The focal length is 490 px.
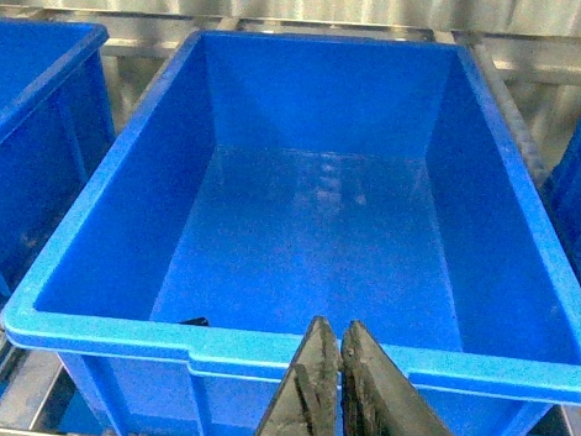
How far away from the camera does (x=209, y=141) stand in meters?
0.720

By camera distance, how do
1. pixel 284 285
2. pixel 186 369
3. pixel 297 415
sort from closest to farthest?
1. pixel 297 415
2. pixel 186 369
3. pixel 284 285

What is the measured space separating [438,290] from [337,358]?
0.479 metres

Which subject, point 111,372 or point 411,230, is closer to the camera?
point 111,372

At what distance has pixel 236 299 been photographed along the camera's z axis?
527 millimetres

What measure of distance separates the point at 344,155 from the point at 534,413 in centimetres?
51.7

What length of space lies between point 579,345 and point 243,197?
464 mm

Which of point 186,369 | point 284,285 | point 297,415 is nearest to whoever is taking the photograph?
point 297,415

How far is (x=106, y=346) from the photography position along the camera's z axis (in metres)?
0.272

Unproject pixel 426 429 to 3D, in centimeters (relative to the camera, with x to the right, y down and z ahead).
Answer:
(1.9, 3.0, 6.9)

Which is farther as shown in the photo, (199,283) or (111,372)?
(199,283)

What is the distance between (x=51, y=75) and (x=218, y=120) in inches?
10.40

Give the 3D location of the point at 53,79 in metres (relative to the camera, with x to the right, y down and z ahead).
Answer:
(-0.253, -0.147, 0.524)

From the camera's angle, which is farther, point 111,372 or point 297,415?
point 111,372

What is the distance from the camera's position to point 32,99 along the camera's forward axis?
0.486 meters

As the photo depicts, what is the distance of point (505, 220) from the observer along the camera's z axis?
0.413m

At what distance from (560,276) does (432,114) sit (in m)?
0.423

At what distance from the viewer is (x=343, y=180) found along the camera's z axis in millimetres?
703

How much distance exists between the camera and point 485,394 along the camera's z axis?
10.23 inches

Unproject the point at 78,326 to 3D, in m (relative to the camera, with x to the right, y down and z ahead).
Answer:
(-0.121, 0.062, 0.279)

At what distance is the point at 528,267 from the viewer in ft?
1.171

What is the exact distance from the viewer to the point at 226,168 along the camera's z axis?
726 mm

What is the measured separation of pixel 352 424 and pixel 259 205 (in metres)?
0.570
